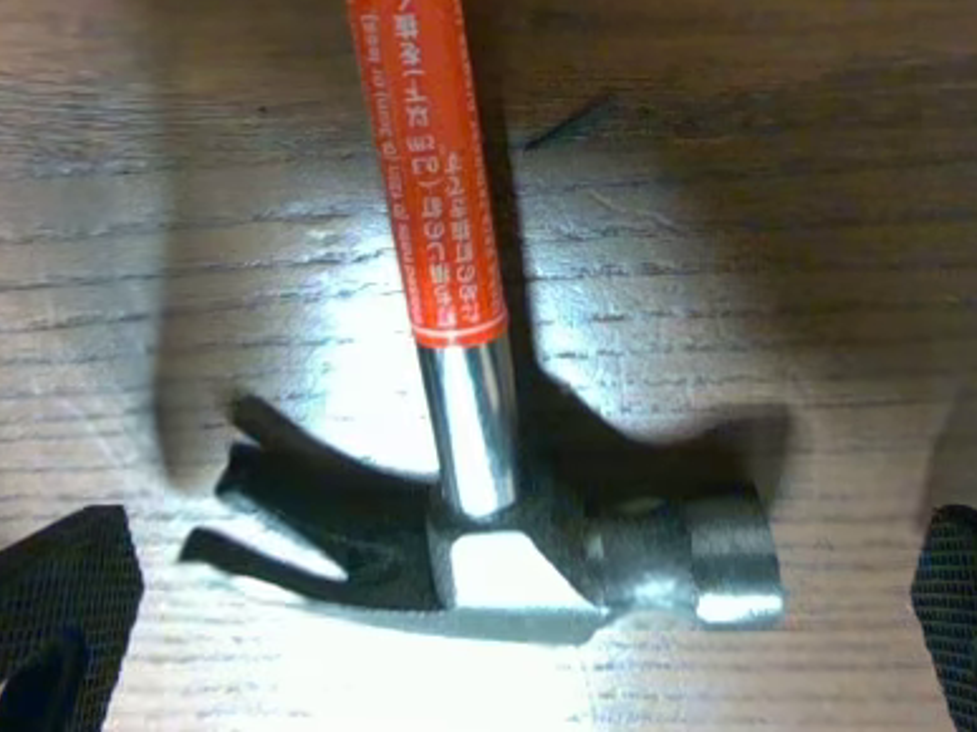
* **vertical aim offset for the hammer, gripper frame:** Up 0.6 cm
